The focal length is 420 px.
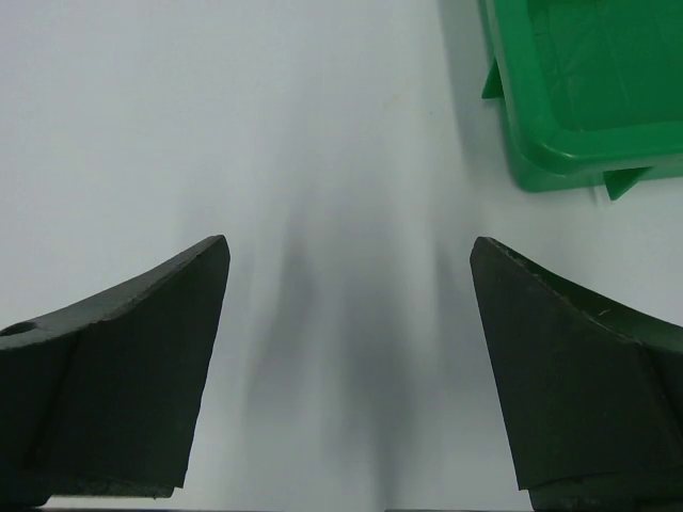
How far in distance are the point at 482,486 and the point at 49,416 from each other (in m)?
0.164

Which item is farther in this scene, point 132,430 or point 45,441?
point 132,430

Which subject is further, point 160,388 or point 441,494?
point 441,494

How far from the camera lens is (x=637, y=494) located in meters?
0.069

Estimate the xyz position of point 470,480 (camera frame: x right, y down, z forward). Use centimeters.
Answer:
(5.1, 9.4, 17.1)

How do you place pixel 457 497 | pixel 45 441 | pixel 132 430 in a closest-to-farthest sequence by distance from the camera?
pixel 45 441
pixel 132 430
pixel 457 497

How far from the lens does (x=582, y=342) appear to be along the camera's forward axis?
0.266 ft

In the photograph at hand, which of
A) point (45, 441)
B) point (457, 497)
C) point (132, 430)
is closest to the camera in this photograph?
point (45, 441)

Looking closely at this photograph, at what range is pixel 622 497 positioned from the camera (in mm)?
72

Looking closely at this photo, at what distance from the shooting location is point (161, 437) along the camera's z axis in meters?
0.101

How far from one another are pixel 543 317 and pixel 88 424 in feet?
0.322

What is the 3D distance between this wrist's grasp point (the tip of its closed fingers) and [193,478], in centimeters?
11.1

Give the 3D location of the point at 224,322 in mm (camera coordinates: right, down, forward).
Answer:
(-62, 32, 203)

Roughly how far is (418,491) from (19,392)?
0.158 meters

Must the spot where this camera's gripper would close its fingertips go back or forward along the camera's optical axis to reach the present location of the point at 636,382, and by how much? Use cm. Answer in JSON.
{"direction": "back", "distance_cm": 8.5}

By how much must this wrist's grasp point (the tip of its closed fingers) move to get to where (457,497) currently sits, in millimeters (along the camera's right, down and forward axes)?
(46, 83, 20)

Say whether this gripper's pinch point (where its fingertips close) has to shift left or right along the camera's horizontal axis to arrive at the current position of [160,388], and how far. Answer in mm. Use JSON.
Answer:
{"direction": "left", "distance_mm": 46}

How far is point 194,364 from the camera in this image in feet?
0.403

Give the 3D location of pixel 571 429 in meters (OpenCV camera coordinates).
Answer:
(0.046, 0.035, 0.084)

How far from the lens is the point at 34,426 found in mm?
61

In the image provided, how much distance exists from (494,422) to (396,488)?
0.167 feet

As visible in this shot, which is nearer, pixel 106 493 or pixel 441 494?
pixel 106 493

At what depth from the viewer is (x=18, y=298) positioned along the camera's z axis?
0.213 metres

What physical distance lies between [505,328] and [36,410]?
0.111 meters

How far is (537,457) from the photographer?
0.325 ft

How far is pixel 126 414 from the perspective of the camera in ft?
0.281
